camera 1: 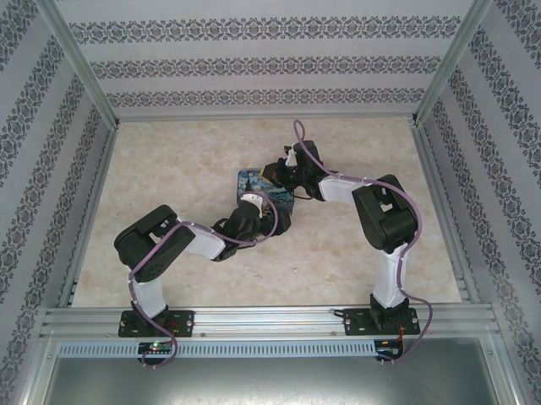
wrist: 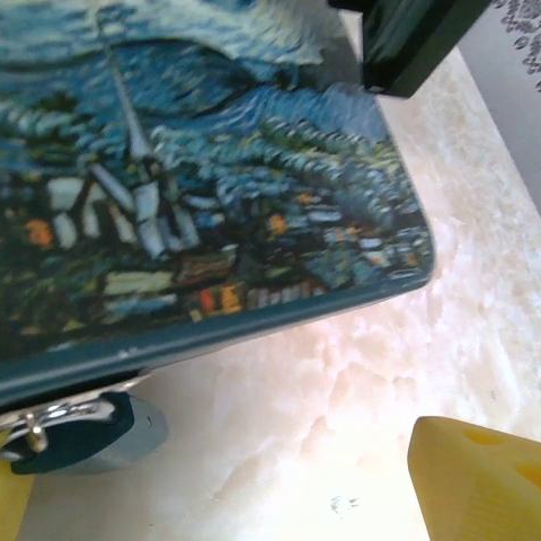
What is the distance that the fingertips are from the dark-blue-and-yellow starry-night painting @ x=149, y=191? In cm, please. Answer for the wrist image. 6.1 centimeters
